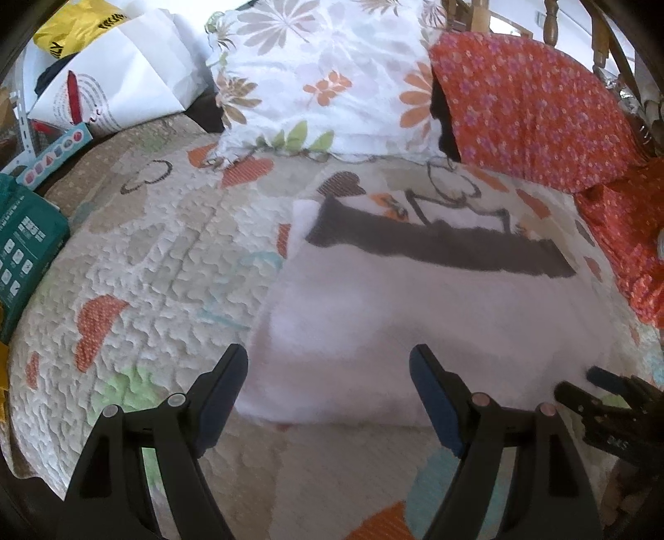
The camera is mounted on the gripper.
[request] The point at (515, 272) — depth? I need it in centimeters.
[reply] 23.2 cm.
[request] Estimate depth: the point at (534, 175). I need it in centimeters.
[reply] The point at (534, 175) sits about 45.2 cm away.
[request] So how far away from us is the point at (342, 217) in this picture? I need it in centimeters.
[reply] It's roughly 27.4 cm from the lens.
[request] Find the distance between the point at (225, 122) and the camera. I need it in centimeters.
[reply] The camera is 38.3 cm from the point at (225, 122).
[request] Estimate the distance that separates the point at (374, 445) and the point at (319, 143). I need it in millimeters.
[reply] Roughly 417 mm in a straight line.
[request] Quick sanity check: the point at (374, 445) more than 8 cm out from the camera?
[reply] Yes
